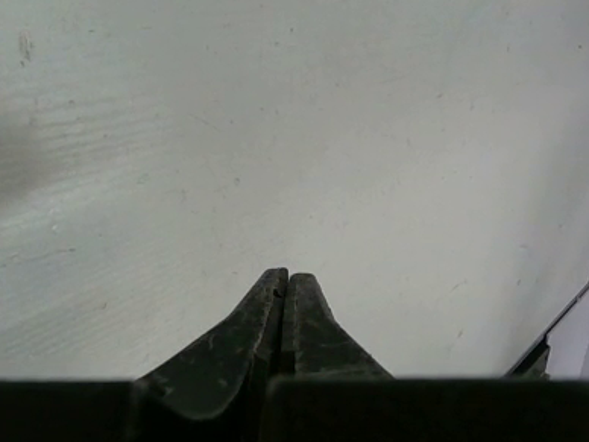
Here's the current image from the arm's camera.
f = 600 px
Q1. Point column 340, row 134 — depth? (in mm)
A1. 260 mm

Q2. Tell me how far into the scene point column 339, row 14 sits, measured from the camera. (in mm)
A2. 235 mm

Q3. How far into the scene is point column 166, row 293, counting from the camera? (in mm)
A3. 214 mm

